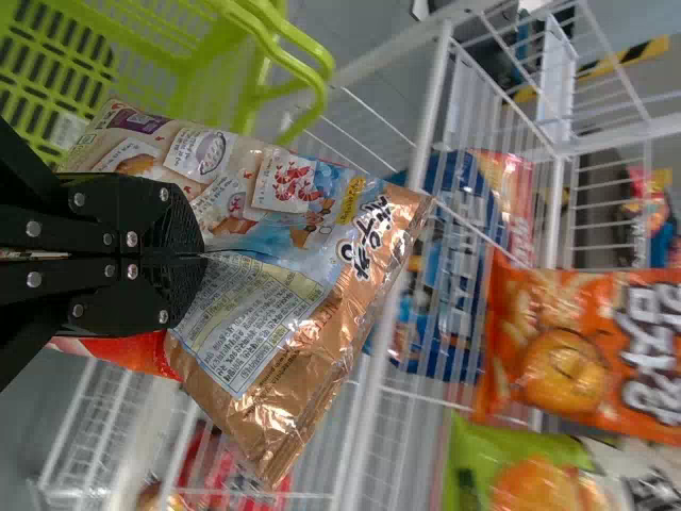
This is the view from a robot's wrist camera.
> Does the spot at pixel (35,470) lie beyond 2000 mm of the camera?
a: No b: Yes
a
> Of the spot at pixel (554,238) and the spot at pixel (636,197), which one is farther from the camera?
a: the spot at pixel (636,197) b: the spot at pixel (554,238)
a
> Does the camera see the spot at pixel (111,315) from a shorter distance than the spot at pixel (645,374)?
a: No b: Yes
b
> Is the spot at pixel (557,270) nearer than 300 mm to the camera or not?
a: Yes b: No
b
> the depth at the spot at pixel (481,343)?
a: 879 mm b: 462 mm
b
